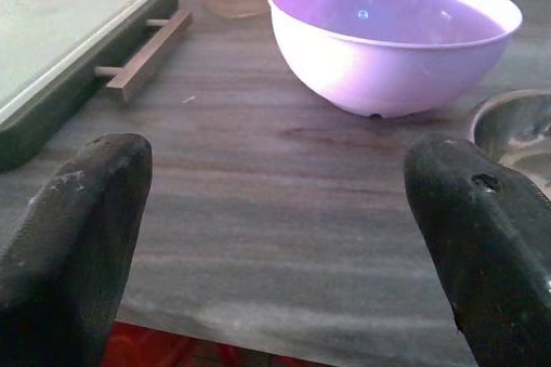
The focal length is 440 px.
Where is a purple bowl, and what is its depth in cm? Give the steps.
Location: (356, 61)
Opposite edges: (275, 35), (505, 48)
Size in pixels = sqrt((505 - 275)^2 + (48 - 35)^2) = 230 px
Real size: about 11.5 cm
Distance from the camera = focal length * real size / size in pixels = 440 * 11.5 / 230 = 22.0 cm
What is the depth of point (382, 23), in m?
0.299
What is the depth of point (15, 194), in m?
0.205
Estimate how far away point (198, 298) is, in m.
0.161
